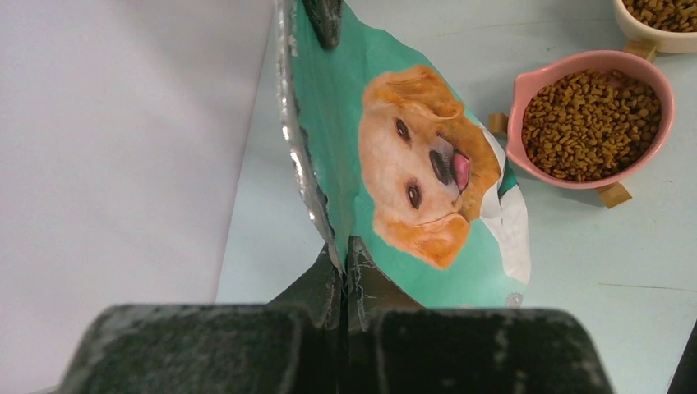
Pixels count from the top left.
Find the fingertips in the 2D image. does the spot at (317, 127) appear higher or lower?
Higher.
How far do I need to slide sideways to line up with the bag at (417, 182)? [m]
Right by 0.038 m.
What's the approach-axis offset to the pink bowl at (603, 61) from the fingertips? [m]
0.221 m.
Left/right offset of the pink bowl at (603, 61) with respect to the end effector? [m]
Right by 0.234 m.
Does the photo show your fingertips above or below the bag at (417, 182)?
Below.
